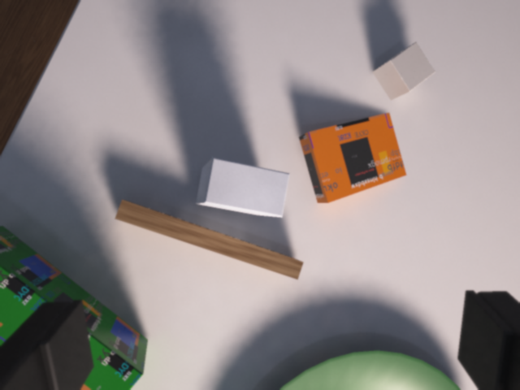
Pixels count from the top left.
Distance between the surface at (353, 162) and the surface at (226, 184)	5.1 inches
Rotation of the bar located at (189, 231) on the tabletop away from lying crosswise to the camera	20°
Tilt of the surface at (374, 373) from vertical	65°
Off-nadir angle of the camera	13°
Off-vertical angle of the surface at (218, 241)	90°
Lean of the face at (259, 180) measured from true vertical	90°
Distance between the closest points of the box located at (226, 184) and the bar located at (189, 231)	0.6 inches
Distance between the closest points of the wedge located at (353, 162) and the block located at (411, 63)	0.4 inches
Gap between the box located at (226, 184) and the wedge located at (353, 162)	1.5 inches
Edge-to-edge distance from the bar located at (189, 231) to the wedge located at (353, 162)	1.9 inches
